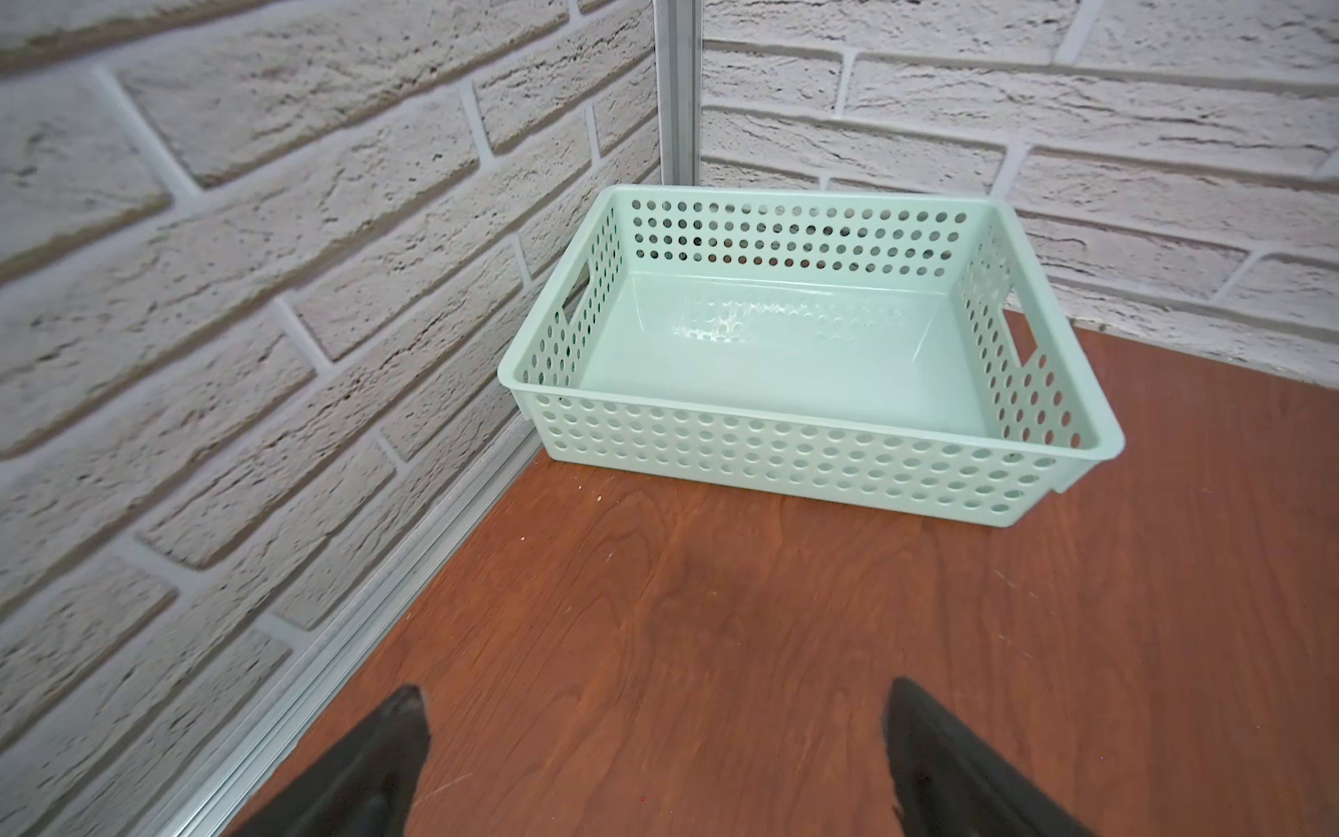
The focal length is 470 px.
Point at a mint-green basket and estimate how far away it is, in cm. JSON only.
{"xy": [774, 341], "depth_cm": 41.0}
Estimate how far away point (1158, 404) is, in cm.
34.4
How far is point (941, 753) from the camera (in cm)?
7.5
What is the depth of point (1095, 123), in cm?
34.5
